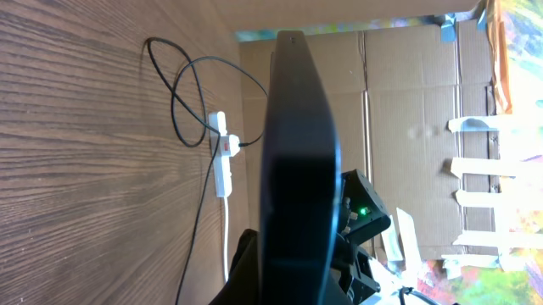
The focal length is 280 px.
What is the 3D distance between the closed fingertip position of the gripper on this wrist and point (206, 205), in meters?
0.53

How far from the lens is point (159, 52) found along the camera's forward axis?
433 mm

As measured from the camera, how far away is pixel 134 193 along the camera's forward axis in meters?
0.35

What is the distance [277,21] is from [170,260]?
2.462ft

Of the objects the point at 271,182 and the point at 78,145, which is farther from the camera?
the point at 78,145

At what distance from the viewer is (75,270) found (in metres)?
0.26

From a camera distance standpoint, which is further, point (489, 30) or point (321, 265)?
point (489, 30)

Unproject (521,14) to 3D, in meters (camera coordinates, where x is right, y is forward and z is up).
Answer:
(0.811, 0.891, 0.450)

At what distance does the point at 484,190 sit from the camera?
91.8cm

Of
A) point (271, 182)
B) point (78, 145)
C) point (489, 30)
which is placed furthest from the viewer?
point (489, 30)

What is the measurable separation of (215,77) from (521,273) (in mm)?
1166

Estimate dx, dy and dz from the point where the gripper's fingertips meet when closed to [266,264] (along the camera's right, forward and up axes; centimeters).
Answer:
(0.0, -4.2, 1.2)

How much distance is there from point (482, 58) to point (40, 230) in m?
1.18

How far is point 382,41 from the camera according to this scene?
941 millimetres

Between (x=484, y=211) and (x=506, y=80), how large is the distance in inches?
17.34

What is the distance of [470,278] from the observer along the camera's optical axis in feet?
3.08

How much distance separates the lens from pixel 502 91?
89.6 centimetres

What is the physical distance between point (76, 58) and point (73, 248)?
0.19m

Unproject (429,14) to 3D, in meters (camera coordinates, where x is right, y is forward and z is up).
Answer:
(0.493, 0.854, 0.433)

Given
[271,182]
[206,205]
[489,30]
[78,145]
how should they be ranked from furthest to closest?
[489,30]
[206,205]
[78,145]
[271,182]

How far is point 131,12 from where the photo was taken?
365 millimetres

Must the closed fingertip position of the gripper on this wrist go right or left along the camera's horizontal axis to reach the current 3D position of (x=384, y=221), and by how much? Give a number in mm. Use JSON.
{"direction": "right", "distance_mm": 122}

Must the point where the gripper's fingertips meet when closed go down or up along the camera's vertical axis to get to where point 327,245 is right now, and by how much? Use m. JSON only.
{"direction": "up", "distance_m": 0.017}

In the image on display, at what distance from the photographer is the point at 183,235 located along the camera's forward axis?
48.2cm

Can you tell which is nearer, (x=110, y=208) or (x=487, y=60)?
(x=110, y=208)

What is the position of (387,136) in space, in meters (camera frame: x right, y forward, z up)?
(0.397, 0.951, 0.056)

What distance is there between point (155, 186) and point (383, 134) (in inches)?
31.11
